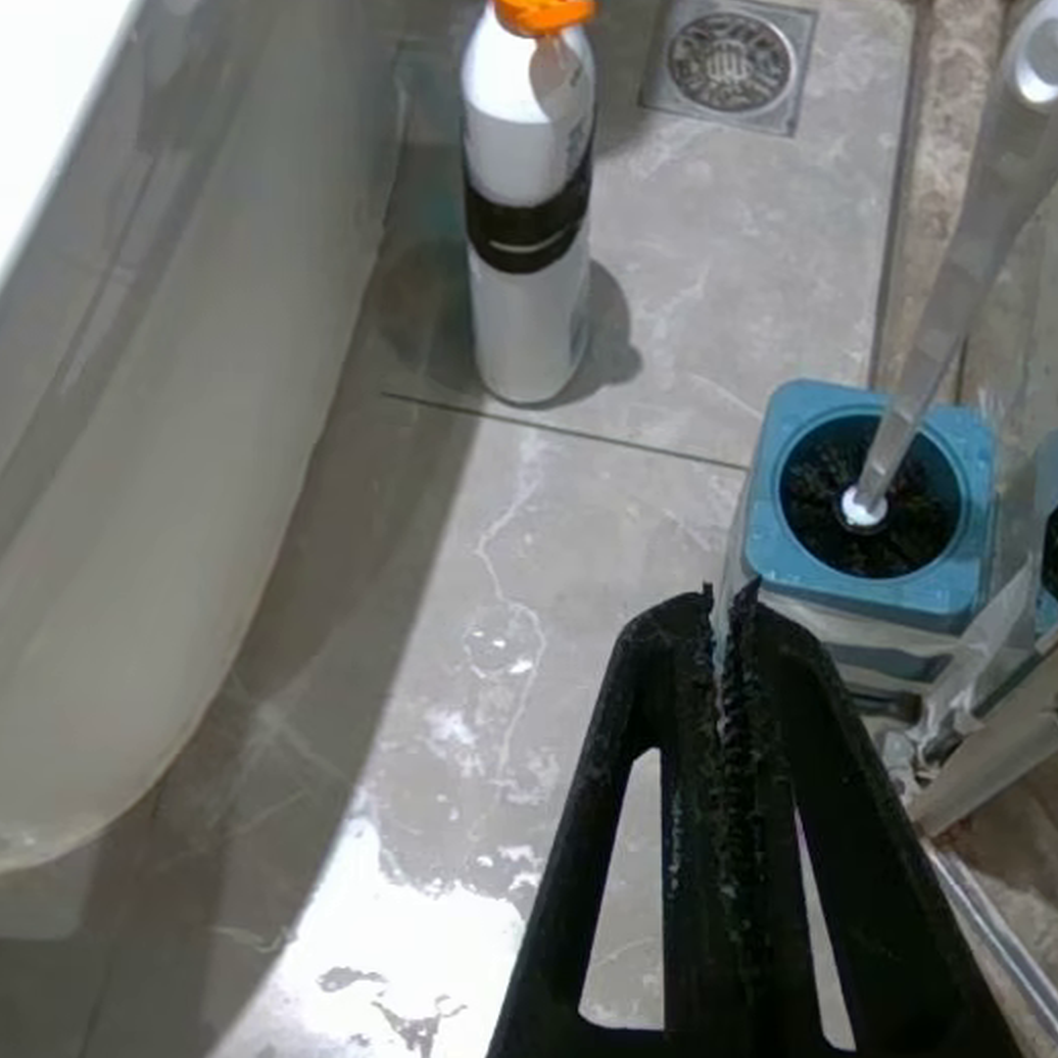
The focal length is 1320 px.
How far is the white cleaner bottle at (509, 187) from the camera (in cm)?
60.5
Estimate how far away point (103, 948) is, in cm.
66.7
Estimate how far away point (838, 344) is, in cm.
78.3
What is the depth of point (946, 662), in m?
0.580
